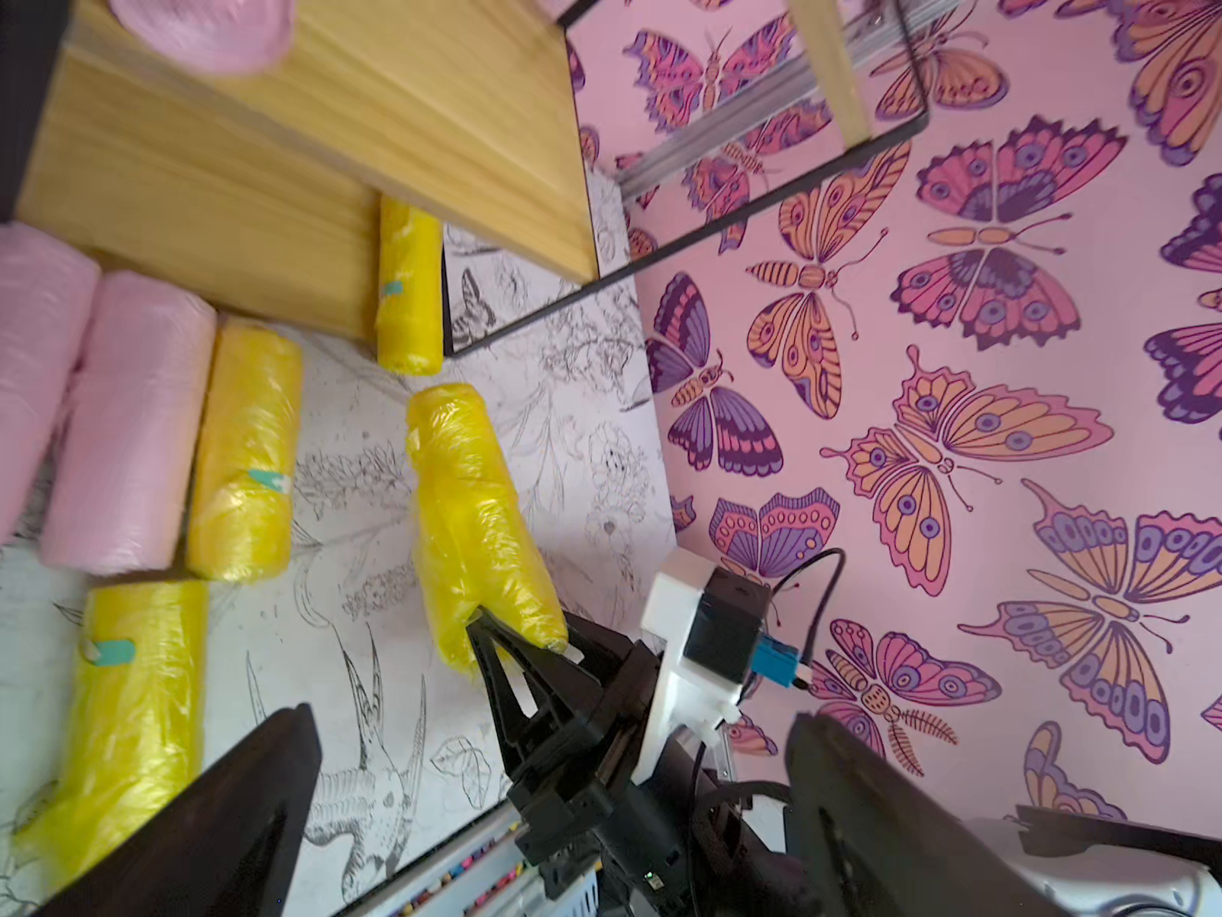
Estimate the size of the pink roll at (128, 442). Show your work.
Actual size ≈ 13.9 cm
Opposite edges: (102, 574), (160, 282)
Apparent size = √((160 - 102)² + (574 - 282)²) = 298 px
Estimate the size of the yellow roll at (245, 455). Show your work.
Actual size ≈ 13.7 cm
Opposite edges: (236, 580), (256, 324)
Apparent size = √((256 - 236)² + (580 - 324)²) = 257 px
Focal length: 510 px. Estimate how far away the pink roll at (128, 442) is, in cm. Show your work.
Distance from the camera = focal length · actual size / apparent size = 510 · 13.9 / 298 = 23.8 cm
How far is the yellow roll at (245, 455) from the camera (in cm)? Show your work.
Distance from the camera = focal length · actual size / apparent size = 510 · 13.7 / 257 = 27.2 cm
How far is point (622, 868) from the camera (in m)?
0.23
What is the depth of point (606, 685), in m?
0.25
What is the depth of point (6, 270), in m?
0.23
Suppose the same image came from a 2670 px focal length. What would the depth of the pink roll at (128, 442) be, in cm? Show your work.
Distance from the camera = focal length · actual size / apparent size = 2670 · 13.9 / 298 = 124.5 cm
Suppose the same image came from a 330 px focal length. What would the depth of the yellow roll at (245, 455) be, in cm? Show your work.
Distance from the camera = focal length · actual size / apparent size = 330 · 13.7 / 257 = 17.6 cm
